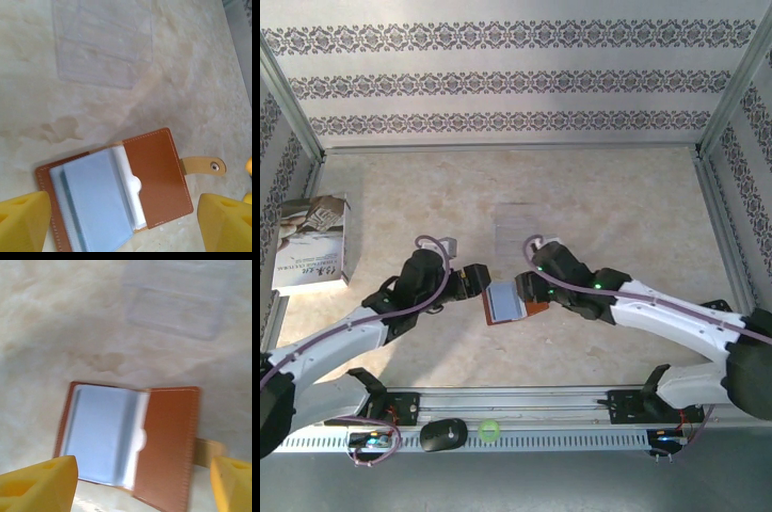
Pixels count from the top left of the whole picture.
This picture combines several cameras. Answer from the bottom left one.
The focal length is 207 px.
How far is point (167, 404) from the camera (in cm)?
18.7
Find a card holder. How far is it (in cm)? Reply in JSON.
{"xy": [166, 438], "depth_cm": 17.8}
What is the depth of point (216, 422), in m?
0.20
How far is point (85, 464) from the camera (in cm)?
20.9
